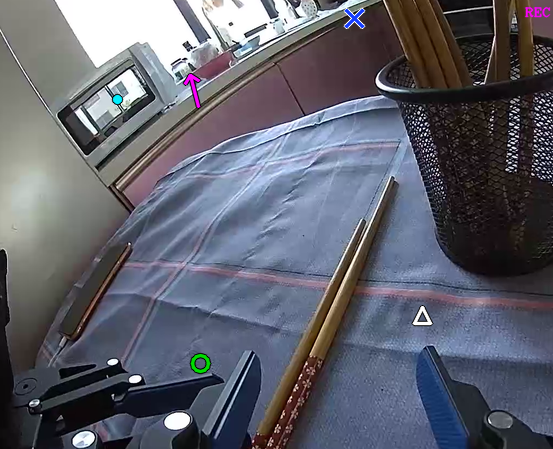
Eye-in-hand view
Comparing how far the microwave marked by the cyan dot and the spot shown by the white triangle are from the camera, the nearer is the spot shown by the white triangle.
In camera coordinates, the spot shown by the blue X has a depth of 61.6 inches.
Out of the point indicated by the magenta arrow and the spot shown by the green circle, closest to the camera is the spot shown by the green circle.
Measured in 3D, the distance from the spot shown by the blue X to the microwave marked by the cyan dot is 52.8 inches.
